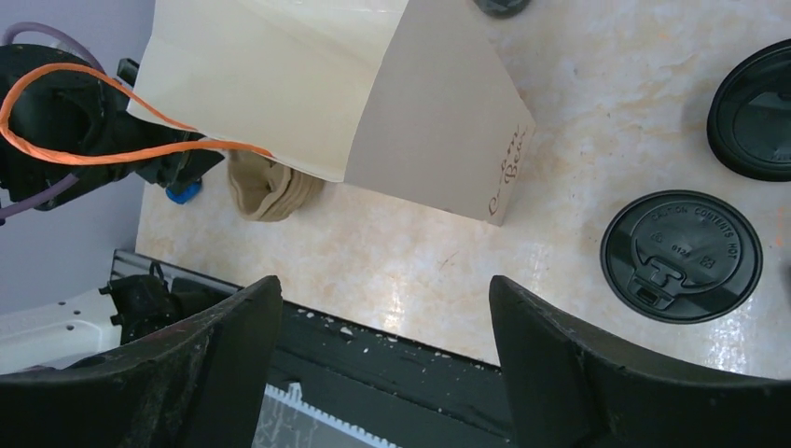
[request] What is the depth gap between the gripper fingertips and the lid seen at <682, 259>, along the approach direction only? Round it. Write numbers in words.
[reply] Seven centimetres.
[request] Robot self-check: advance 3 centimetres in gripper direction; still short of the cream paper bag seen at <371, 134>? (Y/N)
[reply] Y.
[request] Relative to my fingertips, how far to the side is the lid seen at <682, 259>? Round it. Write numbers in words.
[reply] Nineteen centimetres right.
